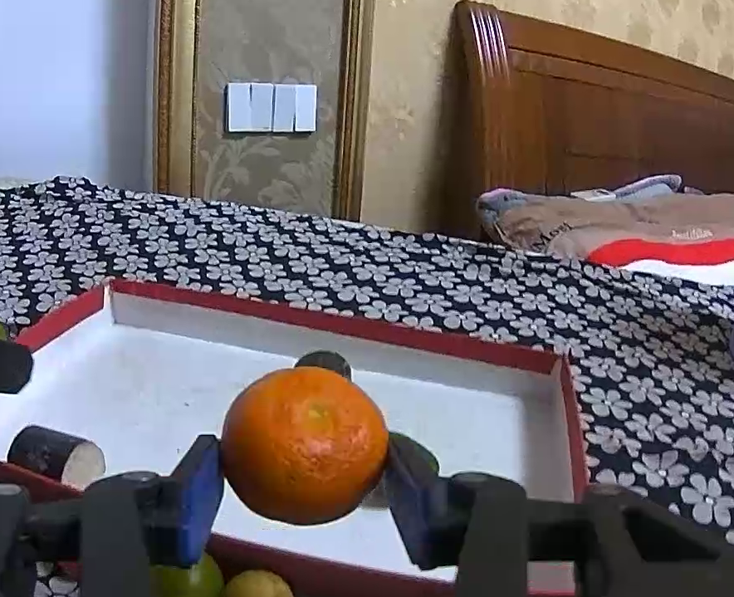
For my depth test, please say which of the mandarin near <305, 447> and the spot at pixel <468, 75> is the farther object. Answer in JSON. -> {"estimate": "spot at pixel <468, 75>"}
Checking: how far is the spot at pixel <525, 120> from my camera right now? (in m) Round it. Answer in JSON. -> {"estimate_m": 1.31}
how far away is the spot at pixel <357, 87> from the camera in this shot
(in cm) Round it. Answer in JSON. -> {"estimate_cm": 116}
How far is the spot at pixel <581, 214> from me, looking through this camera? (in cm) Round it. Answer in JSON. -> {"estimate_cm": 120}
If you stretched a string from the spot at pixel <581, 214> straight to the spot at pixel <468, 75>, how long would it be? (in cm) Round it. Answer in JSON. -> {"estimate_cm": 38}
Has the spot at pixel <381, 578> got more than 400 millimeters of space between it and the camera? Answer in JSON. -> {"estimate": false}
